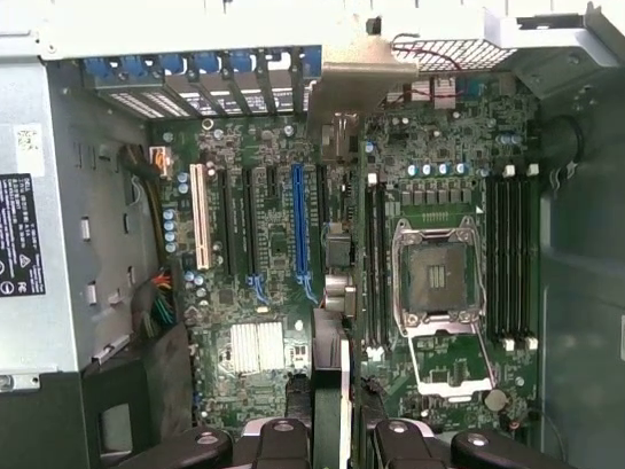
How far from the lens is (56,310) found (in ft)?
0.783

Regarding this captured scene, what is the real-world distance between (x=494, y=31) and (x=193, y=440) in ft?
0.790

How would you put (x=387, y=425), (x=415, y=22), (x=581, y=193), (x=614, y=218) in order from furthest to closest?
(x=581, y=193) → (x=614, y=218) → (x=415, y=22) → (x=387, y=425)

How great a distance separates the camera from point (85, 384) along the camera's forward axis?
243 mm

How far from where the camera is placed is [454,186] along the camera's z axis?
0.386m

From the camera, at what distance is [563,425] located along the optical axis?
36.3 cm

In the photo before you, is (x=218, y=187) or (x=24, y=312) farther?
(x=218, y=187)

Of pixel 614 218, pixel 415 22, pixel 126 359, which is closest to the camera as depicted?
pixel 415 22

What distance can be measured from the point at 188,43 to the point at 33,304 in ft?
0.522

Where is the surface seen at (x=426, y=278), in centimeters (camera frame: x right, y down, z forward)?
(9.8, 3.8, 38.8)

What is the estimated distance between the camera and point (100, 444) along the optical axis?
256mm

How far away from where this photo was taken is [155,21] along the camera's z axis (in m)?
0.225

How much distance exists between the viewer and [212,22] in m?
0.226

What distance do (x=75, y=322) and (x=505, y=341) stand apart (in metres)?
0.329

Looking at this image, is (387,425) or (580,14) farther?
(580,14)

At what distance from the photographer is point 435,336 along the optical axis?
38.8 cm

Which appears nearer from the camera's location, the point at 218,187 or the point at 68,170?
the point at 68,170

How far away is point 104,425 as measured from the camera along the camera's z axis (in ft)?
0.851

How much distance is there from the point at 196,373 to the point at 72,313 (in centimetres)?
17.2

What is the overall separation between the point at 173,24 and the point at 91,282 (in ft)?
0.496

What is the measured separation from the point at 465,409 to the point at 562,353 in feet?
0.319

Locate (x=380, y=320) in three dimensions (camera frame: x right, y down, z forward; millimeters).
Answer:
(59, 75, 390)

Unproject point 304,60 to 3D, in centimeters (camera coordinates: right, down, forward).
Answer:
(-0.5, -10.1, 26.5)
